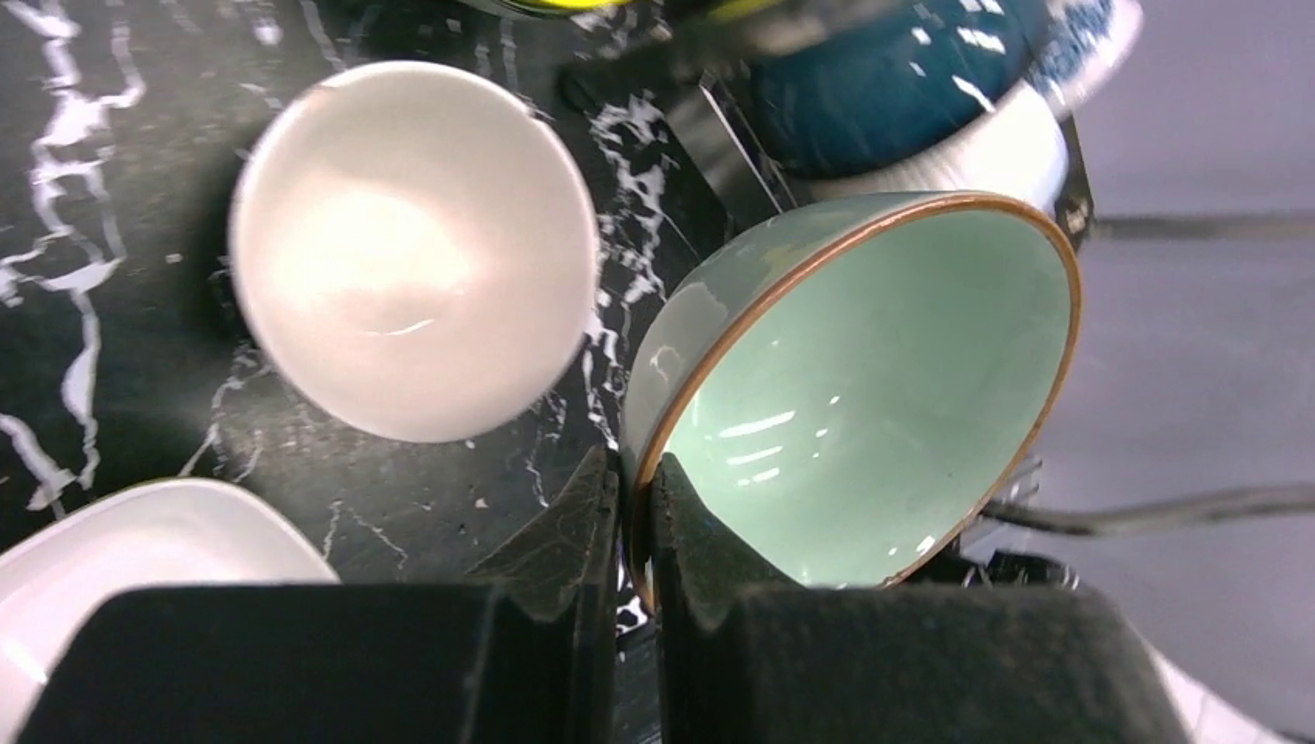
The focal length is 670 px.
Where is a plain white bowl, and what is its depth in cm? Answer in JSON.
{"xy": [413, 225], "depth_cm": 24.5}
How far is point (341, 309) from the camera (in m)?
0.237
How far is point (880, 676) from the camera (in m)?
0.030
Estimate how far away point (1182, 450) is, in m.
0.642
